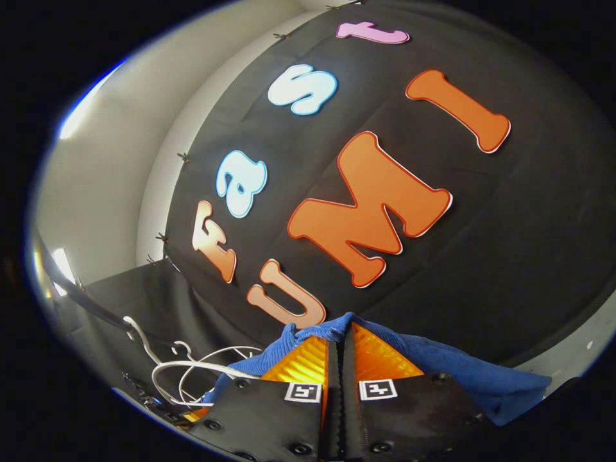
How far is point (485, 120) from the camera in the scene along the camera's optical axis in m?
0.29

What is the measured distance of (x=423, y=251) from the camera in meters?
0.46

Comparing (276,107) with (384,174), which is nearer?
(384,174)

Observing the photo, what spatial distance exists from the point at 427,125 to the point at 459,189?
0.20m

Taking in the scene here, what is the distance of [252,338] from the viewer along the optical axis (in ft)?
2.72

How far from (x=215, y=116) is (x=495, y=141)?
1.01 metres

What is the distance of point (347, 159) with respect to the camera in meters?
0.50

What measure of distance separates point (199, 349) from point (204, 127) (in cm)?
111.8

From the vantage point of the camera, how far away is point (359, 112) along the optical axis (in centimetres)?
45.3

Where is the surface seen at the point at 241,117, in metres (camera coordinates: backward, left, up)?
(-0.639, 0.266, 0.478)

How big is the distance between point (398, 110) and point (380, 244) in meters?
0.41

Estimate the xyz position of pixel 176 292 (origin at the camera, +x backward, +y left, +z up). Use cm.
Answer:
(-83.5, 67.3, -33.6)

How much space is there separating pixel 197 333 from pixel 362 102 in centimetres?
112.0

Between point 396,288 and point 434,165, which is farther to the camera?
point 396,288

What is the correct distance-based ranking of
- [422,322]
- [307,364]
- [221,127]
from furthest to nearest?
1. [221,127]
2. [422,322]
3. [307,364]

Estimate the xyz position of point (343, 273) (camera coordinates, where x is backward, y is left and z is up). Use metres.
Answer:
(-0.572, -0.100, -0.139)

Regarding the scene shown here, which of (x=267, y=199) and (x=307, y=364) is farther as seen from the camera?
(x=267, y=199)

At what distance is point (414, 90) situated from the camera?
0.37 m

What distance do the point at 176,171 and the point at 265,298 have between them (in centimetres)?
85.1

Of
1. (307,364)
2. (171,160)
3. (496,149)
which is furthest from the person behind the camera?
(171,160)

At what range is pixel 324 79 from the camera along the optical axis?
18.43 inches

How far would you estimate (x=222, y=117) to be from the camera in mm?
686

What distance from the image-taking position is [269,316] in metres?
0.73
